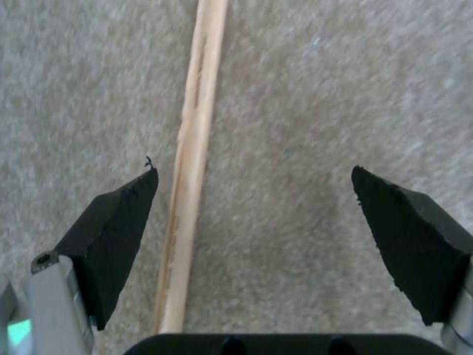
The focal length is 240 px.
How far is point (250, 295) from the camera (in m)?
0.13
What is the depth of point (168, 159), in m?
0.15
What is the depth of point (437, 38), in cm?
14.3
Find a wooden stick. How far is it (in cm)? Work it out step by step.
Location: (192, 138)
Opposite edges: (175, 164), (204, 168)
Apparent span = √((204 − 175)² + (168 − 164)²) = 29 px
Actual span ≈ 1.7 cm
Depth = focal length × actual span / apparent span = 240 × 1.7 / 29 = 14.1 cm
